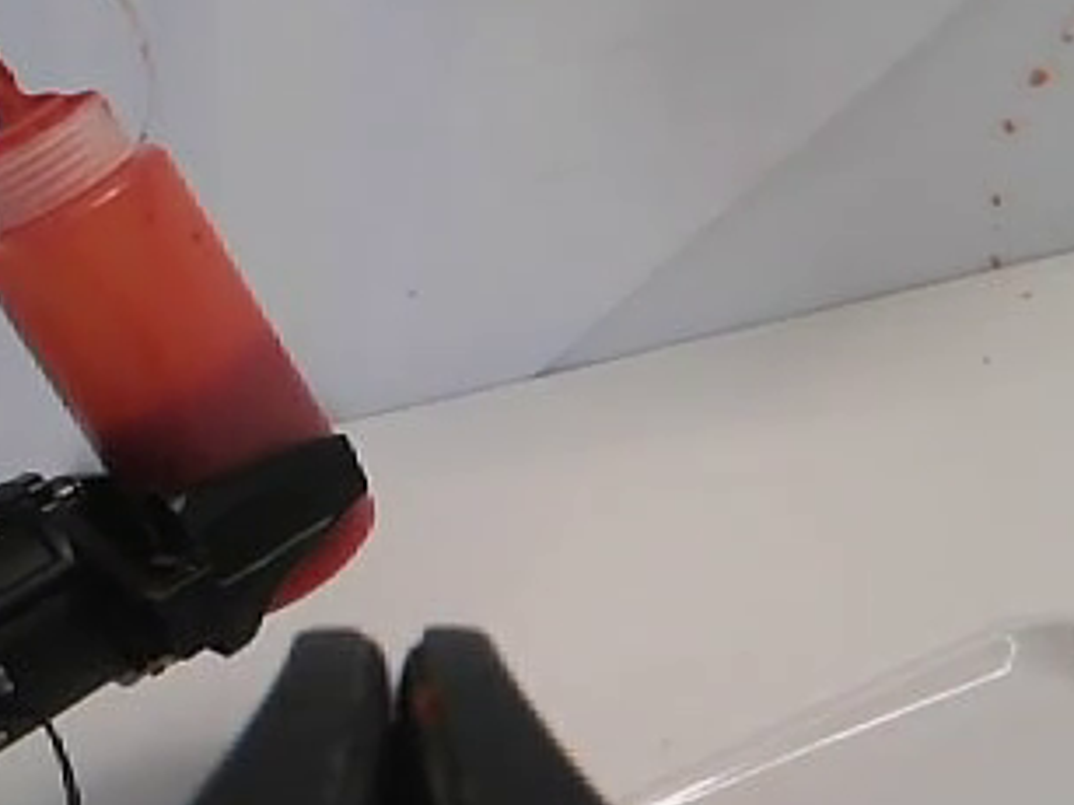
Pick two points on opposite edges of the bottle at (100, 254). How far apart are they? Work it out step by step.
Actual size ≈ 5.8 cm
Edges: (7, 310), (193, 199)
Apparent size = √((193 - 7)² + (310 - 199)²) = 217 px
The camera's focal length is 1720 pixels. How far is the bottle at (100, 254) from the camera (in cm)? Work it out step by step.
Depth = focal length × actual size / apparent size = 1720 × 5.8 / 217 = 46.0 cm
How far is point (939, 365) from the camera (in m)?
0.71
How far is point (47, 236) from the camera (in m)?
0.45
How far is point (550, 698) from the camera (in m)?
0.61
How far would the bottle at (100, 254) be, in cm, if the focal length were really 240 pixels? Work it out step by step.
Depth = focal length × actual size / apparent size = 240 × 5.8 / 217 = 6.4 cm
